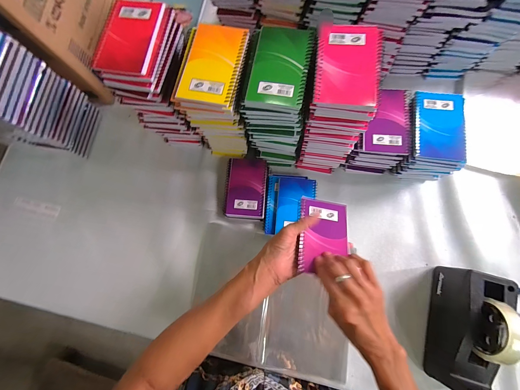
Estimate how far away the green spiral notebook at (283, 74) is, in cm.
33.6
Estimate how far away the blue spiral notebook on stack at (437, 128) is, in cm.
40.9
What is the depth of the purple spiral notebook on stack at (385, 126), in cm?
42.3
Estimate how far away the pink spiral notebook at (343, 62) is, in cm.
31.6
